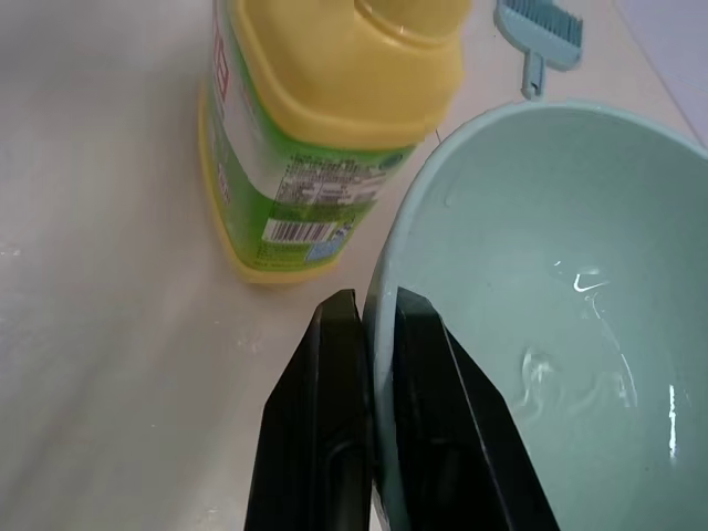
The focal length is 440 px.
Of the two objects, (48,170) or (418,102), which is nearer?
(418,102)

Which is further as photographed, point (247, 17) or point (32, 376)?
point (32, 376)

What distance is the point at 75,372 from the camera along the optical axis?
7.18 inches

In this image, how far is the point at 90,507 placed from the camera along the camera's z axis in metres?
0.168

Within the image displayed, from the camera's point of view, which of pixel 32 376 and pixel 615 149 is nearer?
pixel 615 149

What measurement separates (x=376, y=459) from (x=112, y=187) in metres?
0.201

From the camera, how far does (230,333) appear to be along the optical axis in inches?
8.12

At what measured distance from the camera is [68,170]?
8.17 inches

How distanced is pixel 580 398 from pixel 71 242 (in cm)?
21.5

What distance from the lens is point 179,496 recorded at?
0.178m

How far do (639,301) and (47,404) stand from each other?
22.7 centimetres

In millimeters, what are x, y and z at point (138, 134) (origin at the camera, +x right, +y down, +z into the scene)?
(-108, -68, 225)

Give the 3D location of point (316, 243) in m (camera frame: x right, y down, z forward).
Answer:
(-0.012, -0.008, 0.167)

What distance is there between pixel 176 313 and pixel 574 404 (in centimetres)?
16.6

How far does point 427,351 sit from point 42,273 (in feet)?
0.624

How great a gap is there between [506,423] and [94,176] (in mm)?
219

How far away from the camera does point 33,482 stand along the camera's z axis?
16.5cm

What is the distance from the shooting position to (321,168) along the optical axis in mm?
121

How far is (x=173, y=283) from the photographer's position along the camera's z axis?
0.206 meters

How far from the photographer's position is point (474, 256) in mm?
127

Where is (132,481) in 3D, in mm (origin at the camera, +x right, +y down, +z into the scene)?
(-88, 88, 175)
